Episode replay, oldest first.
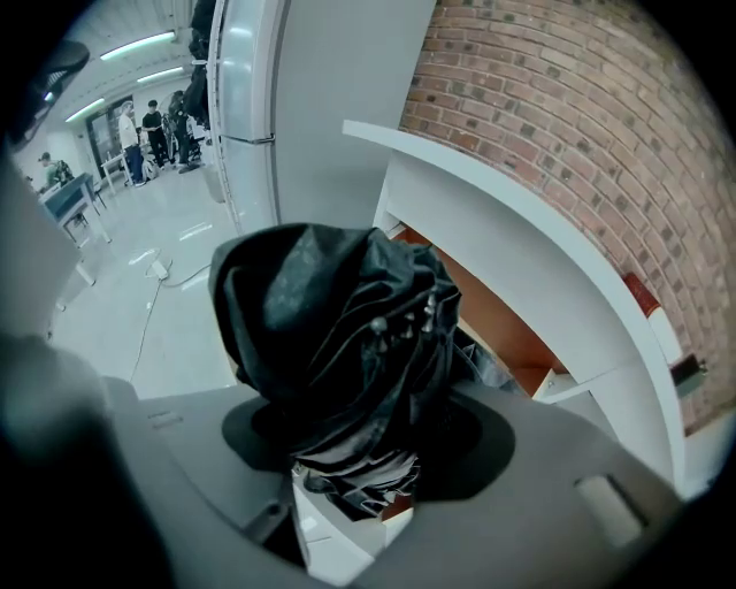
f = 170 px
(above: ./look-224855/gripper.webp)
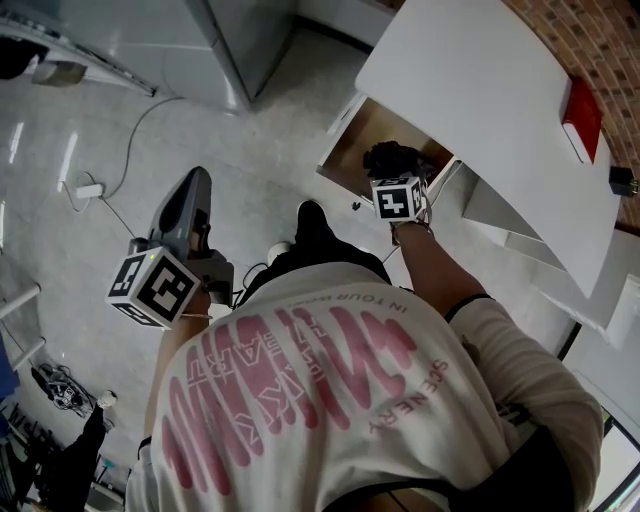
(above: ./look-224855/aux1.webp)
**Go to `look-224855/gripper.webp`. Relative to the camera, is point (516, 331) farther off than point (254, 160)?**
nope

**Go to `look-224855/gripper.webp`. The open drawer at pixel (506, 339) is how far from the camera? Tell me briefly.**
About 0.214 metres from the camera.

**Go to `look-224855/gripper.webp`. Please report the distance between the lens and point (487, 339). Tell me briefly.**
0.248 metres from the camera.

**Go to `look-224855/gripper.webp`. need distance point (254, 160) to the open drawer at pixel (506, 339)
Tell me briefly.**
0.608 metres

